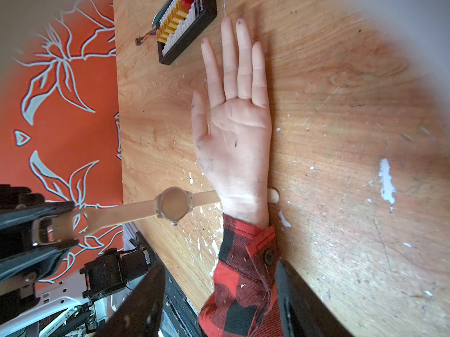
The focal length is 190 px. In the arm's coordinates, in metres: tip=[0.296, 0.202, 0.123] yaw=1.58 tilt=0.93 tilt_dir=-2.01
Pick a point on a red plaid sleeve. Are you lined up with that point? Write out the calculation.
Red plaid sleeve: pixel (240, 310)
Going straight down, the gripper lands at: (319, 218)
Error right in the image ≈ -0.049 m
Error up in the image ≈ -0.090 m
Image right, in the arm's axes = (cos(yaw), sin(yaw)) = (cos(1.58), sin(1.58)) = (-0.009, 1.000)
Image up, in the arm's axes = (-sin(yaw), cos(yaw)) = (-1.000, -0.009)
Move = error right * image right + error up * image up = -0.049 * (-0.009, 1.000) + (-0.090) * (-1.000, -0.009) = (0.090, -0.048) m
New position = tip + move = (0.296, 0.202) + (0.090, -0.048) = (0.386, 0.154) m
Distance to move = sqrt(0.090^2 + (-0.048)^2) = 0.102 m
Lined up (within 0.02 m)? 0.102 >= 0.02, so no
